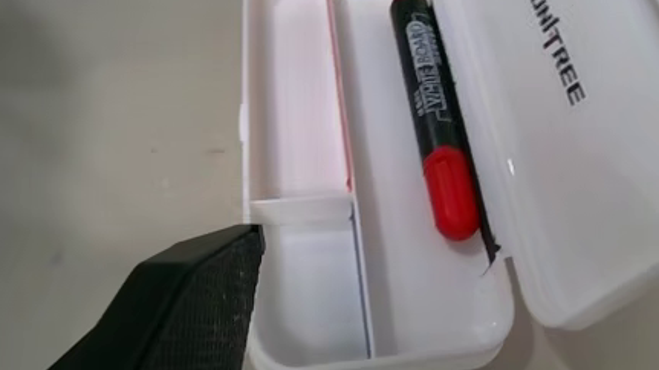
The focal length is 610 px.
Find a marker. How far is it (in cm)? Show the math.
Position in the image: (428, 77)
Edges: (414, 119), (457, 110)
Size in the image = sqrt((457 - 414)^2 + (119 - 110)^2) = 44 px
Physical size: about 1.7 cm
Depth = focal length * physical size / size in the image = 610 * 1.7 / 44 = 23.6 cm
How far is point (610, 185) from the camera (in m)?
0.170
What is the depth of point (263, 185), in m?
0.230
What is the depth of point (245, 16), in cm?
25.9
